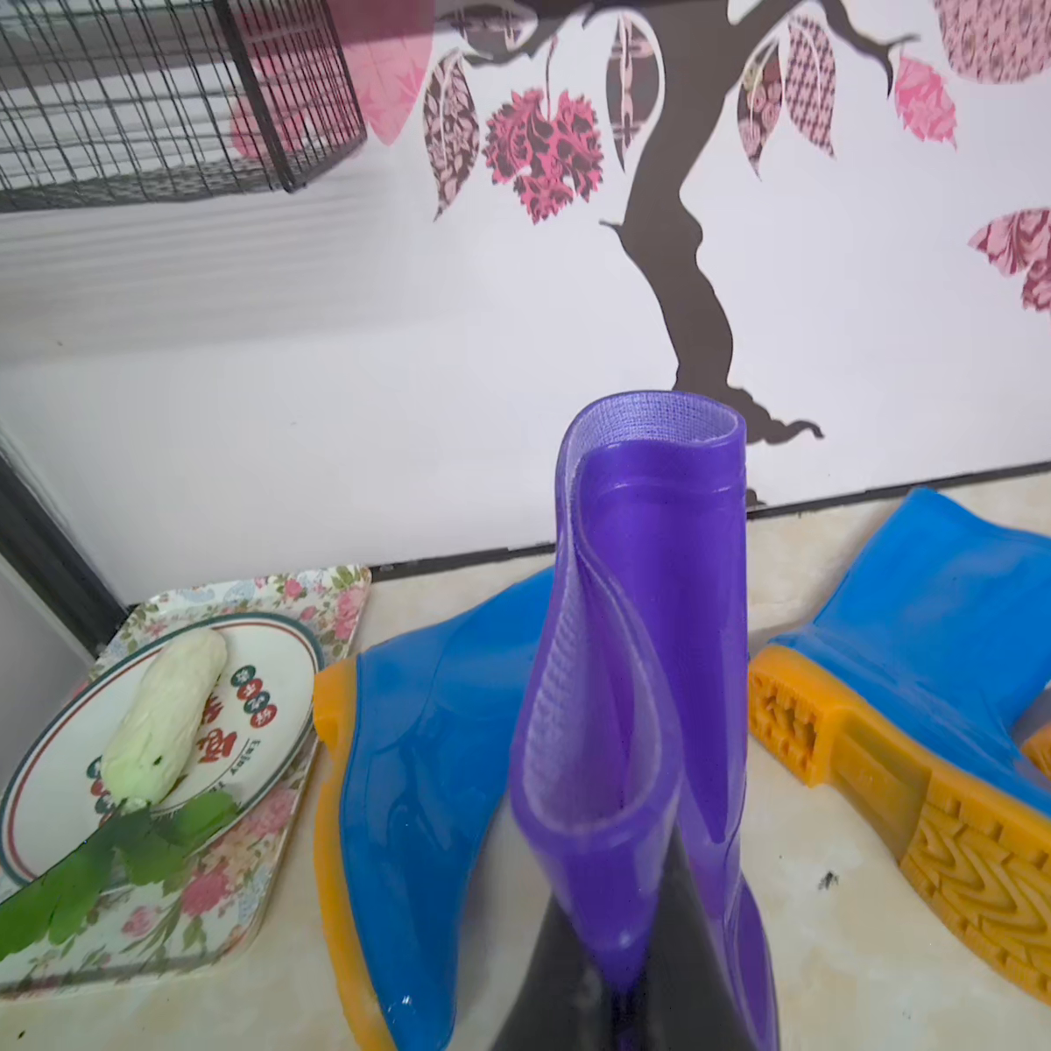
As seen in the frame, should the round white plate at pixel (257, 713) be carried up or down to reach the orange sole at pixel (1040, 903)?
down
In terms of width, is the green-leaved white vegetable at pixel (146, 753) larger than 2.3 in? Answer yes or no.
no
Getting the orange sole to the round white plate at pixel (257, 713) means moving it which way on screen, right or left?
left
The green-leaved white vegetable is the destination. Which way should the orange sole be pushed: left or right?
left
